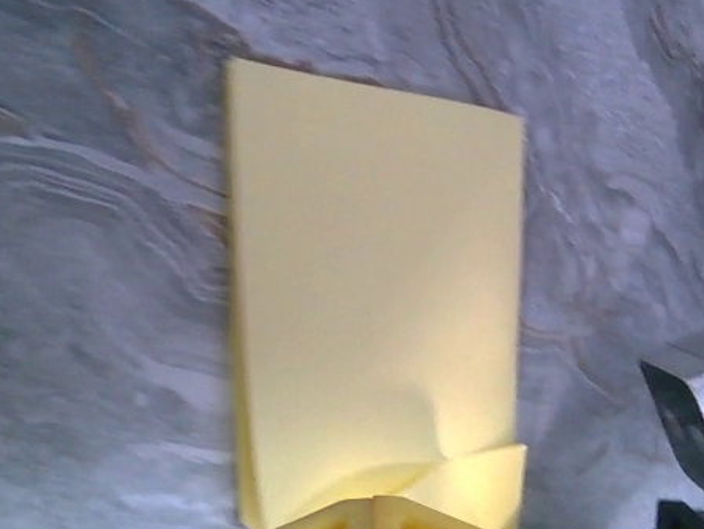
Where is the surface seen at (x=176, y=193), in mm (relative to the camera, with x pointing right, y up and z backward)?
(-35, 14, -126)

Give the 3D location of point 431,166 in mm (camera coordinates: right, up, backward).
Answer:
(21, 26, -168)

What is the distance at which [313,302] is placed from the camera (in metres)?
0.15

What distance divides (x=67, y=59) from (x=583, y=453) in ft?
0.68

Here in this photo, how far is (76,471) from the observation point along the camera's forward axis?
11.3cm

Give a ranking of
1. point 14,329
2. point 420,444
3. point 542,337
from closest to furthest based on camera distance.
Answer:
point 14,329 → point 420,444 → point 542,337

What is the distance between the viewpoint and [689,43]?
0.28 m

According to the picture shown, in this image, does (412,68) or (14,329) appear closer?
(14,329)

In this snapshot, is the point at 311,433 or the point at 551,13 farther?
the point at 551,13

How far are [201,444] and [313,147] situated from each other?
0.07 m

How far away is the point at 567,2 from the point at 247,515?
0.19 m

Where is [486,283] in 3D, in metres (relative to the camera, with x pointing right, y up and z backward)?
(0.040, -0.006, -0.182)

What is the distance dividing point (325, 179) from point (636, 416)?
0.18 meters

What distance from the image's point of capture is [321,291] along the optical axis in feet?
0.48

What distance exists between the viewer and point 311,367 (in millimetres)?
145

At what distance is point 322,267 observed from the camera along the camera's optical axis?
148 mm

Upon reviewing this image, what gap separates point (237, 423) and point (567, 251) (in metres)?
0.14

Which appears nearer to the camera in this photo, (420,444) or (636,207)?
(420,444)

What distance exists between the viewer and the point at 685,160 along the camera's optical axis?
0.904ft

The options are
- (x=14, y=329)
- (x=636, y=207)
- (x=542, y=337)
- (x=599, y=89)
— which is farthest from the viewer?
(x=636, y=207)

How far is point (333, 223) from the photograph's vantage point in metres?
0.15

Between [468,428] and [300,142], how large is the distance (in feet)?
0.31

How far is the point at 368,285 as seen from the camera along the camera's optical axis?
0.15m
